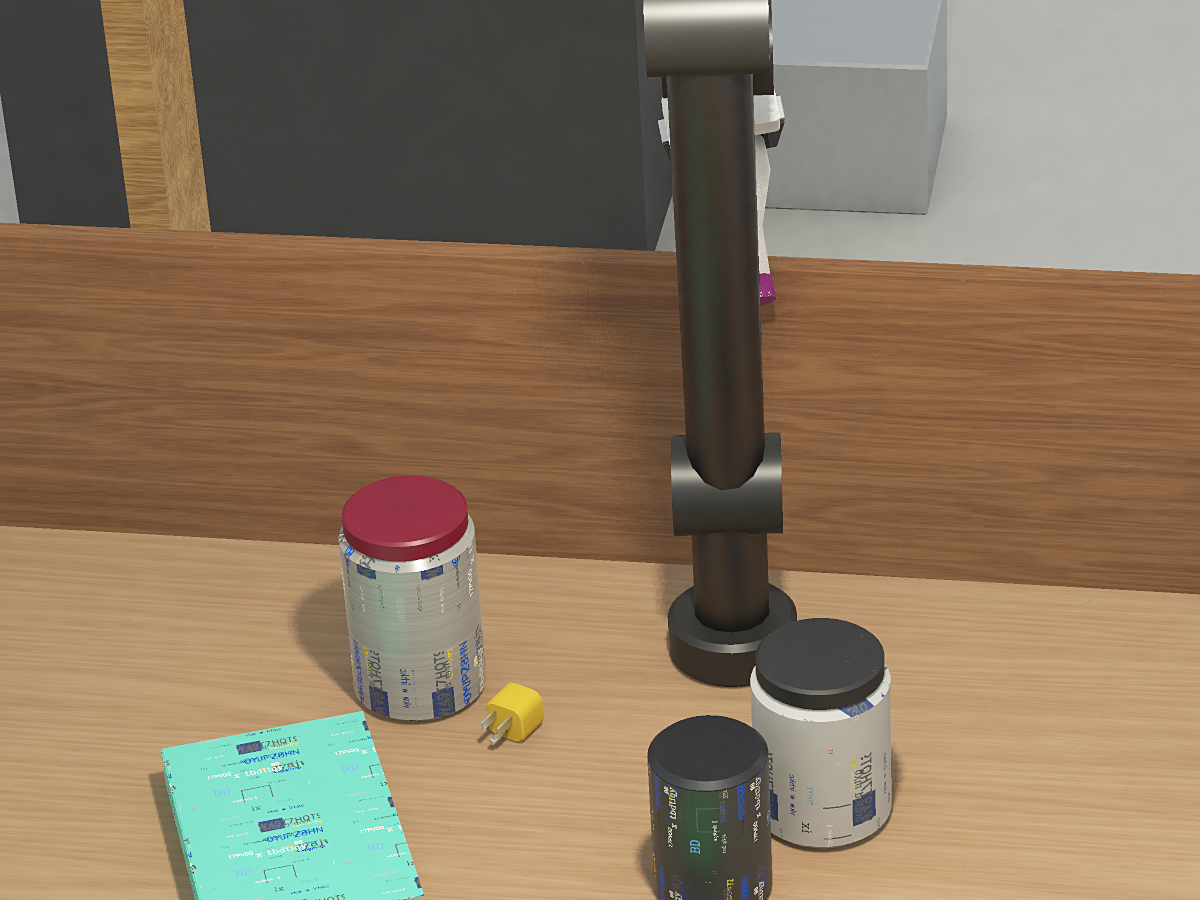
What is the direct line distance between the spot at 136,263 and the spot at 341,766?
A. 1.0 ft
B. 0.5 ft
C. 1.7 ft
D. 3.1 ft

C.

Estimate, in the real 3D scene, the distance from the can at 710,811 to the charger at 513,713.
A. 0.4 ft
B. 0.8 ft

B.

I want to know how far the charger at 513,713 is from the camera.
A. 8.3 ft
B. 4.5 ft

A.

The spot at 341,766 — depth?
A. 15.1 ft
B. 8.1 ft

B.

